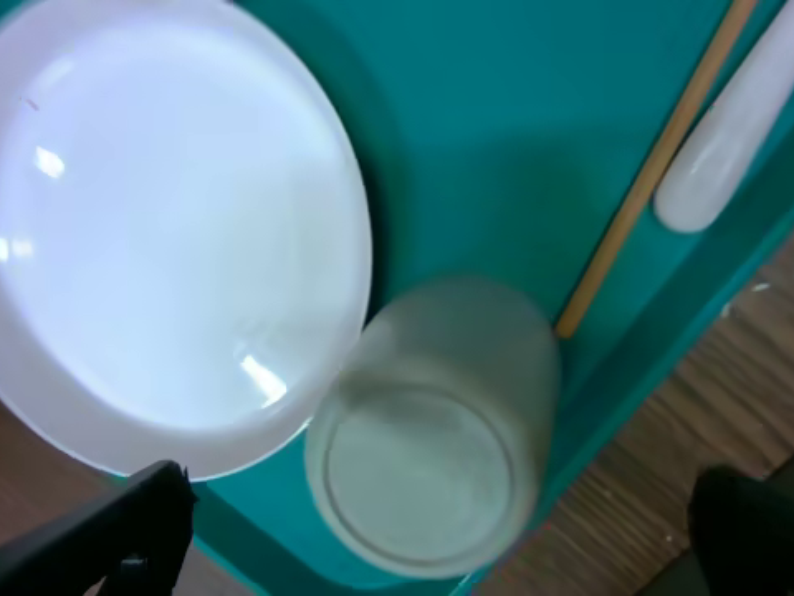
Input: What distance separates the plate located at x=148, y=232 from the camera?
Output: Looks like 22.1 cm.
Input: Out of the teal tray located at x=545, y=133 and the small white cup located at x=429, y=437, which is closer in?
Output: The small white cup sits closer.
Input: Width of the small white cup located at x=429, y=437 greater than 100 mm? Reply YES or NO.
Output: NO
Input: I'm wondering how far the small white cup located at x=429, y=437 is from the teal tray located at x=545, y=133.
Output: Around 11.9 cm, point to point.
